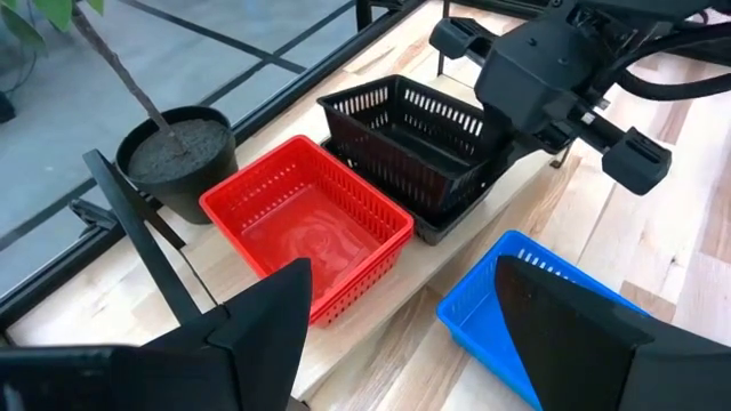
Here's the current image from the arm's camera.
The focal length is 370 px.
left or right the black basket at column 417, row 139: right
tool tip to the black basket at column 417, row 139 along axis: 31.9 cm
